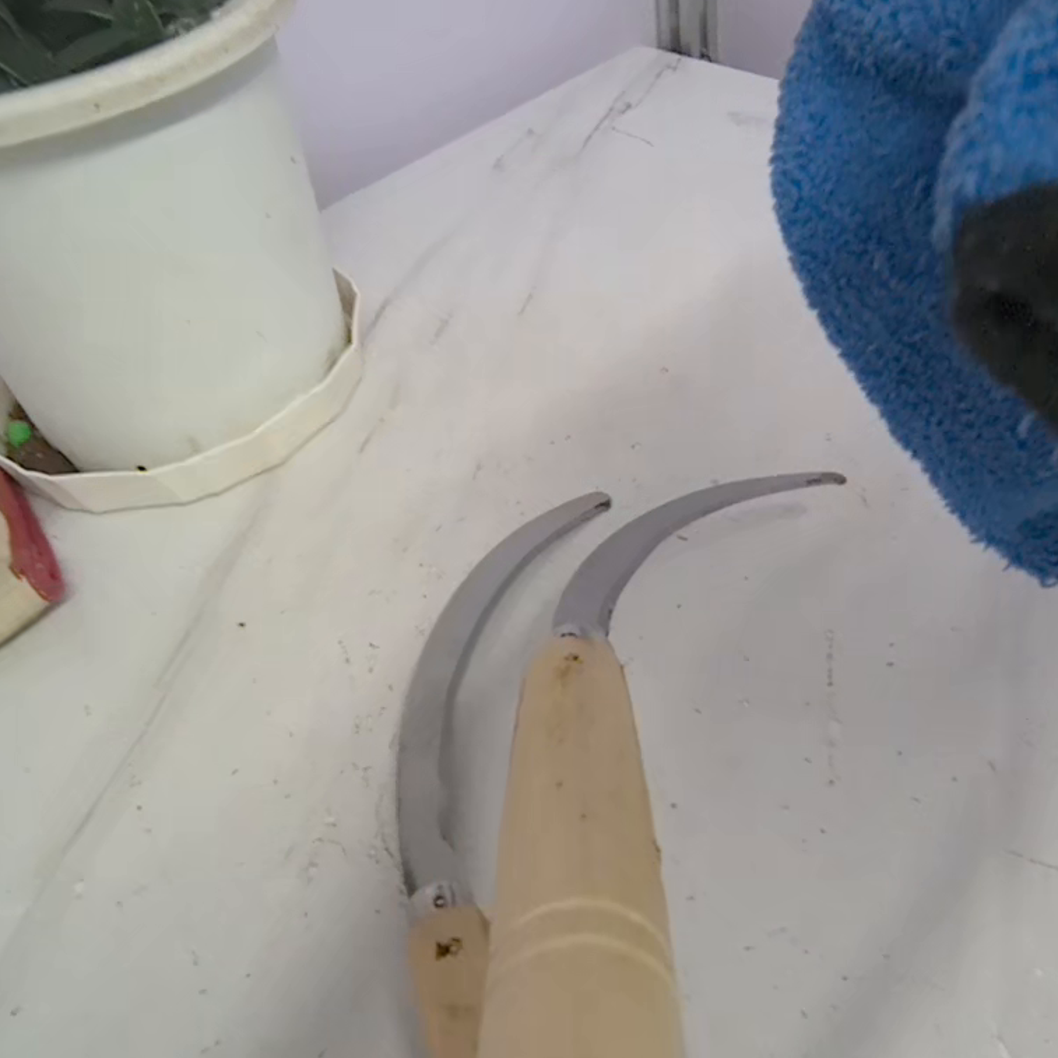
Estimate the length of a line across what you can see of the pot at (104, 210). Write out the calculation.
Real size ~ 13.3 cm
Edge pixels: (41, 86), (123, 468)
Size in pixels = sqrt((123 - 41)**2 + (468 - 86)**2) = 391 px
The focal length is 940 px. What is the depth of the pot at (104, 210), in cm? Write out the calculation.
Depth = focal length * real size / size in pixels = 940 * 13.3 / 391 = 32.0 cm
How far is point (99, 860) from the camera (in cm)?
27.3
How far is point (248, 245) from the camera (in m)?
0.333
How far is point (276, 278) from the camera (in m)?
0.350
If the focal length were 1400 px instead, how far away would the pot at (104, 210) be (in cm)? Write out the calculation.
Depth = focal length * real size / size in pixels = 1400 * 13.3 / 391 = 47.6 cm
